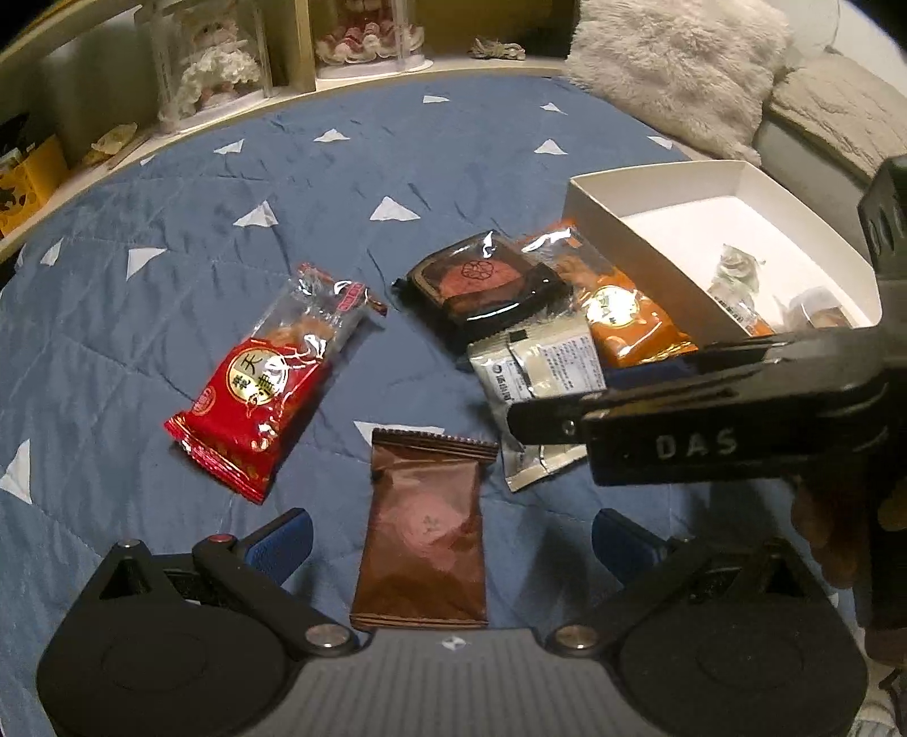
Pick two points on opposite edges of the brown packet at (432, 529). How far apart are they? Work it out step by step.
Physical size ≈ 4.7 cm
Endpoints: (367, 526), (482, 532)
Size in pixels = √((482 - 367)² + (532 - 526)²) = 115 px
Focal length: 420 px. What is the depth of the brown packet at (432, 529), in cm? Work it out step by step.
Depth = focal length · physical size / size in pixels = 420 · 4.7 / 115 = 17.2 cm
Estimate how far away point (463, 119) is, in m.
0.393
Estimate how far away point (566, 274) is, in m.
0.251
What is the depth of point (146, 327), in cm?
21.4
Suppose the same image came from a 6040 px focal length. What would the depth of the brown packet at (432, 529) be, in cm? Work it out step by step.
Depth = focal length · physical size / size in pixels = 6040 · 4.7 / 115 = 246.9 cm
